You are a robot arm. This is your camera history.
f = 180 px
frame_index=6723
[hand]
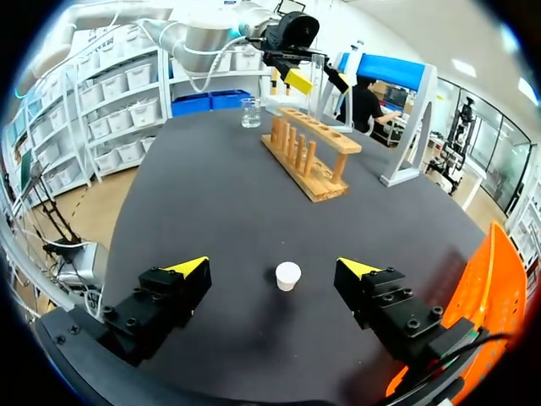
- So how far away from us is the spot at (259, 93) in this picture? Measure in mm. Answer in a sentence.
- The spot at (259, 93) has a depth from the camera of 2181 millimetres.
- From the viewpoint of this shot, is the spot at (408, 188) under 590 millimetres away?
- yes
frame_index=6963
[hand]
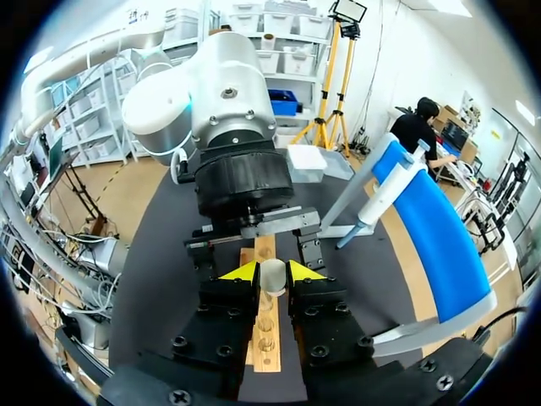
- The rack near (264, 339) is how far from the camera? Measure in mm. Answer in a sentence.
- Along the camera's viewing axis, the rack near (264, 339) is 184 millimetres out.
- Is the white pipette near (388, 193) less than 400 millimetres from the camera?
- yes
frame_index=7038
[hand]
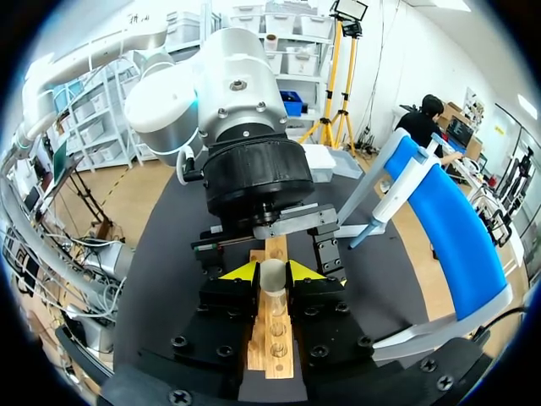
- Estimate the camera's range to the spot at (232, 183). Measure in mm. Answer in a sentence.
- From the viewpoint of this photo, the spot at (232, 183) is 82 millimetres away.
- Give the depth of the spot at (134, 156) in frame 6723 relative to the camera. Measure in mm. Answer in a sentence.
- The camera is separated from the spot at (134, 156) in frame 6723 by 1583 millimetres.
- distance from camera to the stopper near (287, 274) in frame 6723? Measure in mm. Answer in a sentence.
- The estimated depth of the stopper near (287, 274) in frame 6723 from the camera is 141 millimetres.
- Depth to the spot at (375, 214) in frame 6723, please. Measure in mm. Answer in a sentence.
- The spot at (375, 214) in frame 6723 has a depth from the camera of 239 millimetres.
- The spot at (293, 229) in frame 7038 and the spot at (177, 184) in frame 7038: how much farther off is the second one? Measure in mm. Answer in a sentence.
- With the spot at (293, 229) in frame 7038 set to zero depth, the spot at (177, 184) in frame 7038 sits at 375 millimetres.
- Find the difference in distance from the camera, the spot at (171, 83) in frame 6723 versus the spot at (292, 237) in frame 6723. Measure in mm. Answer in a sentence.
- Seen from the camera, the spot at (171, 83) in frame 6723 lies further off than the spot at (292, 237) in frame 6723 by about 1094 millimetres.
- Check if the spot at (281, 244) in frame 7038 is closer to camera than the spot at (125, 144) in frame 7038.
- yes
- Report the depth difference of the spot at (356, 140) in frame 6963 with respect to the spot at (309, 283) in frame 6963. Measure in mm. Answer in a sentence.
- Measured from the camera, the spot at (356, 140) in frame 6963 sits behind the spot at (309, 283) in frame 6963 by 2264 millimetres.
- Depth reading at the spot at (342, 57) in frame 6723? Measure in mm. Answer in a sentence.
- The z-distance from the camera to the spot at (342, 57) in frame 6723 is 359 millimetres.
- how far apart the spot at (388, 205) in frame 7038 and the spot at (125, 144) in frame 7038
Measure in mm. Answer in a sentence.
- The vector from the spot at (388, 205) in frame 7038 to the spot at (125, 144) in frame 7038 has a length of 3002 millimetres.
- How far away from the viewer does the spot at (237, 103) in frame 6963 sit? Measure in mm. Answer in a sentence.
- The spot at (237, 103) in frame 6963 sits 149 millimetres from the camera.
